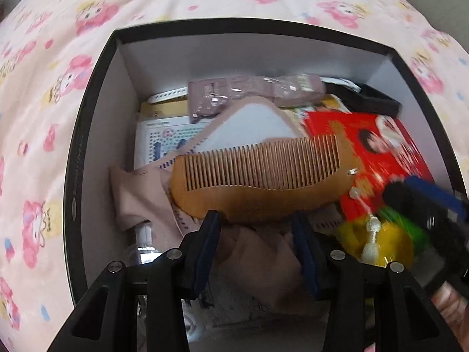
**Can the hand, opened 2 cm, get around the wooden comb? (yes/no)**
No.

**Please tell me the depth of the wooden comb as seen from the camera. [centimetres] Leave out the unit.**
12.0

**Q: distance between the wooden comb at (269, 181) and the box at (145, 60) (centimetres)? Leave out the unit.**
15.0

**Which is further into the scene, the box at (145, 60) or the pink cartoon-print blanket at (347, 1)?**
pink cartoon-print blanket

